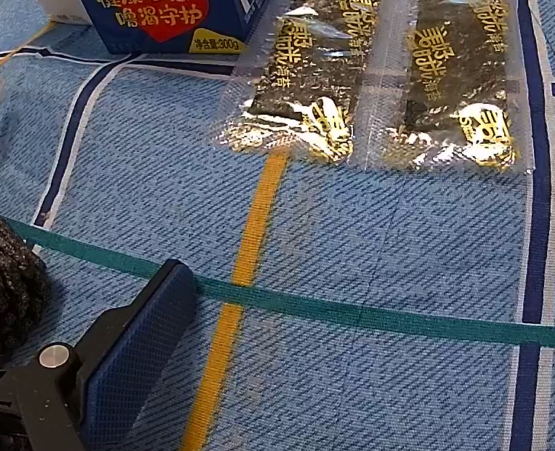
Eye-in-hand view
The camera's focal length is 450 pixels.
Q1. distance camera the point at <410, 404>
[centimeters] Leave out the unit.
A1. 9.7

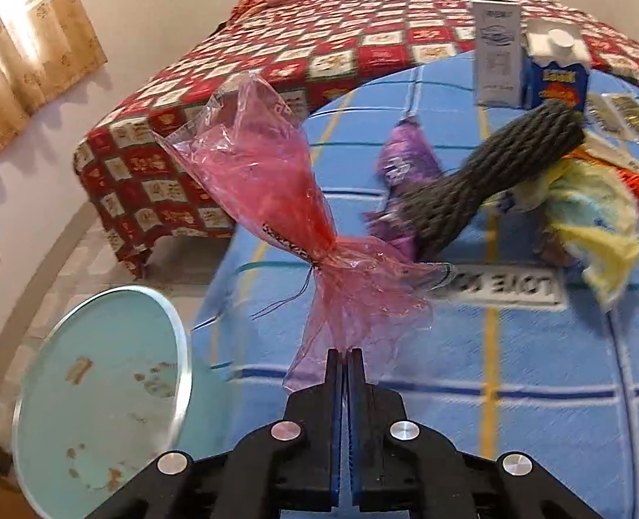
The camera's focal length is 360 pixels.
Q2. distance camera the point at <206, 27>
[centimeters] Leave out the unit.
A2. 231.6

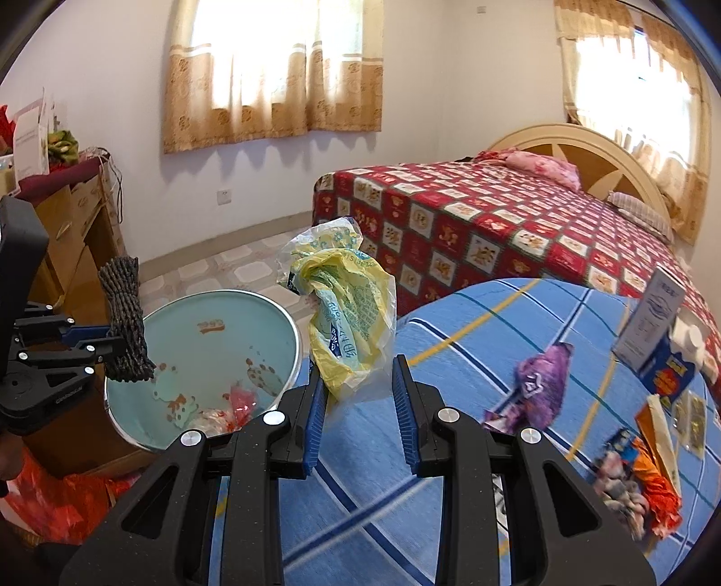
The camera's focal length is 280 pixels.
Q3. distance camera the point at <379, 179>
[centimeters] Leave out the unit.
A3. 83.7

